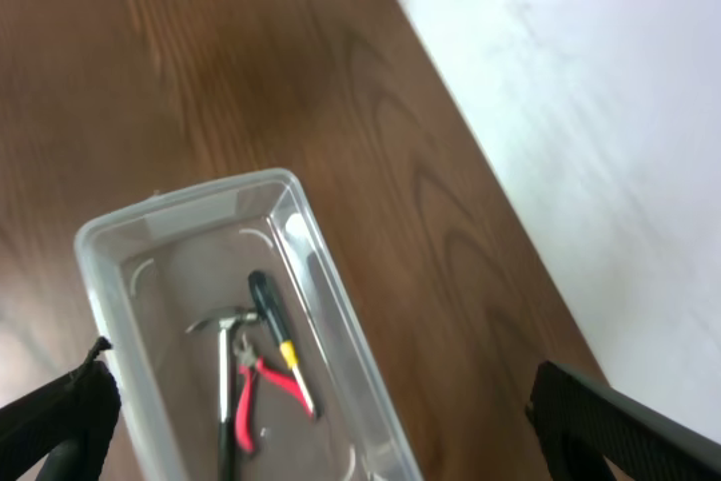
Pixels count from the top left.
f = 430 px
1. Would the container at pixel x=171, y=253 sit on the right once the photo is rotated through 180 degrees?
yes
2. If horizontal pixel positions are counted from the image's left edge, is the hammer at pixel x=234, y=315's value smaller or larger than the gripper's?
smaller
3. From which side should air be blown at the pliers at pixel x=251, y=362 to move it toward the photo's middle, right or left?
left
